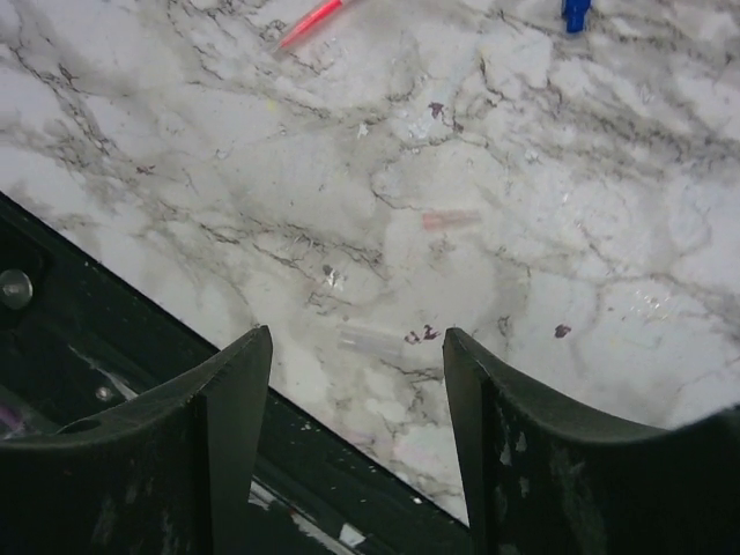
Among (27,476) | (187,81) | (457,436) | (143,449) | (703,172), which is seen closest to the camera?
(27,476)

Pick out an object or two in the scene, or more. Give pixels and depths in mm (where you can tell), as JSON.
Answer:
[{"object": "faint pink cap", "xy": [449, 219], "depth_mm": 276}, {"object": "pink-red pen", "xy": [310, 21], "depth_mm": 272}, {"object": "blue cap", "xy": [575, 14]}]

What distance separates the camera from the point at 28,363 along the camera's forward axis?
34.0 cm

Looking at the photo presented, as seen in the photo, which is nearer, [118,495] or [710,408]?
[118,495]

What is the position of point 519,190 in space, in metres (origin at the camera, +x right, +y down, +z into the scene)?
(0.086, -0.053, 0.267)

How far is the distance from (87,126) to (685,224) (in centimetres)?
38.8

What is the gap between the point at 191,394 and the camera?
0.09 m

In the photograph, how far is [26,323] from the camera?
1.105 feet

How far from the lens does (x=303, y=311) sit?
299mm

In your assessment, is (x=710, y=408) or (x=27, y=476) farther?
(x=710, y=408)

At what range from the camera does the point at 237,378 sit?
11.3 centimetres

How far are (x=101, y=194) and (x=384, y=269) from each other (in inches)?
8.20

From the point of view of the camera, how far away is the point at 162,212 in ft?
1.02

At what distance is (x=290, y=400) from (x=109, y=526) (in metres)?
0.25

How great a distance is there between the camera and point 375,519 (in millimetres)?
307

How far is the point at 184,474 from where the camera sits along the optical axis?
0.08m

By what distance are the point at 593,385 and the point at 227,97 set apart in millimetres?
292

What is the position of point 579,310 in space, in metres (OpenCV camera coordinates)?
(0.122, 0.018, 0.268)
